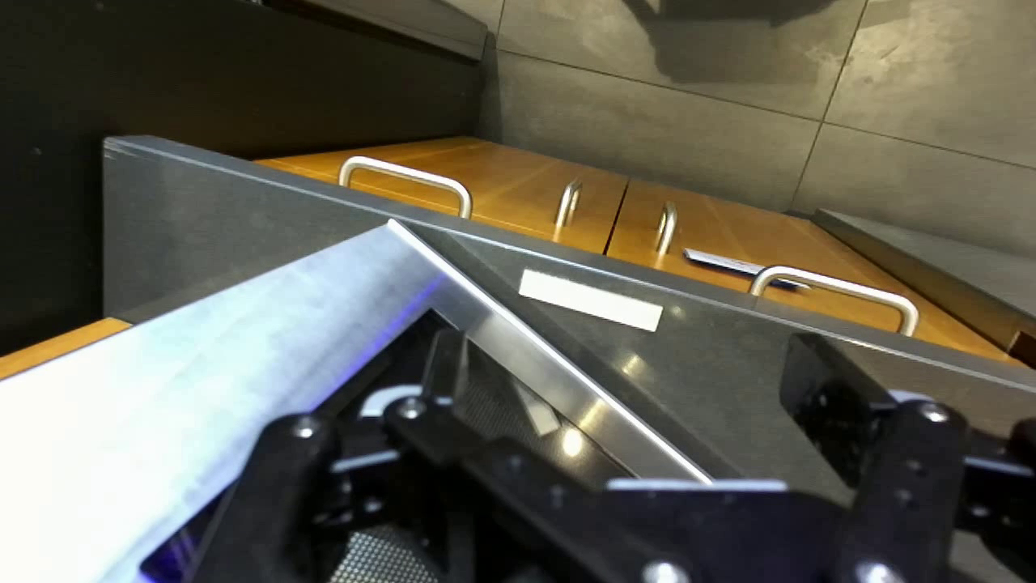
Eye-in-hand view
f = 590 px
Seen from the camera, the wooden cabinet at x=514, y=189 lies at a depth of 68 cm.
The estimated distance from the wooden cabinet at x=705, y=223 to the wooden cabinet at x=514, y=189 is 24 cm.
